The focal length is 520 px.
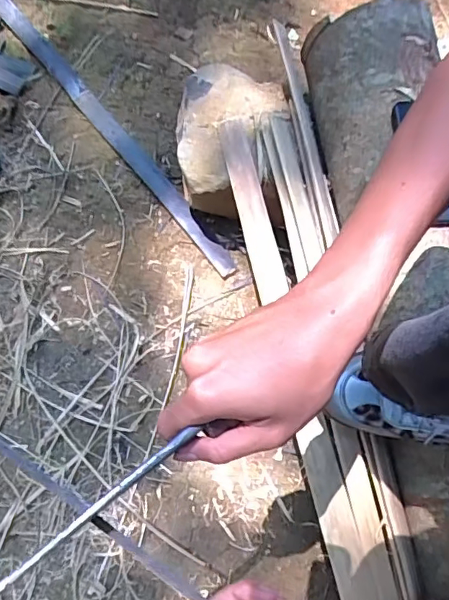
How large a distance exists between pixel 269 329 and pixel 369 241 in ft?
0.26

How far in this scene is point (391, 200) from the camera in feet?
1.05

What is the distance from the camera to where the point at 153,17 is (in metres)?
1.07

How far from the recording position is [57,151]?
3.116 feet

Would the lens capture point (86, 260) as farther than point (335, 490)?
Yes

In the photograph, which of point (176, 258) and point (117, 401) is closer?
point (117, 401)

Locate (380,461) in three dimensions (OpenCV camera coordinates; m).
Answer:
(0.184, 0.191, 0.605)

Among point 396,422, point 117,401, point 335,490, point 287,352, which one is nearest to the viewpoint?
point 287,352

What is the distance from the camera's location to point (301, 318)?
0.29m

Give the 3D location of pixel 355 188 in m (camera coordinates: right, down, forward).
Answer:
(0.166, -0.139, 0.688)

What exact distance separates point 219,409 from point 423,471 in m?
0.39

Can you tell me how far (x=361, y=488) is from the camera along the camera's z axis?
1.957 ft

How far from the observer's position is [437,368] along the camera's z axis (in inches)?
13.50

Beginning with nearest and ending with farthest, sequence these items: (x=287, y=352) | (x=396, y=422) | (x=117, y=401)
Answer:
(x=287, y=352)
(x=396, y=422)
(x=117, y=401)

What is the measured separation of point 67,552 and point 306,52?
79.7 cm

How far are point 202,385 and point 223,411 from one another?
0.74 inches

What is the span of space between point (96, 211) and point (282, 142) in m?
0.34

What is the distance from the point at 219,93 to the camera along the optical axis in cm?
81.7

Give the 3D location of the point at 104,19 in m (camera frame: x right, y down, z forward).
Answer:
(-0.237, -0.540, 1.058)

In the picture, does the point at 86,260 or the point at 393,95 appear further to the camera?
the point at 86,260

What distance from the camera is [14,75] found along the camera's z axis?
0.99 metres

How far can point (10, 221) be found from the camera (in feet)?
2.94

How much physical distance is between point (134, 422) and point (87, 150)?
491 mm
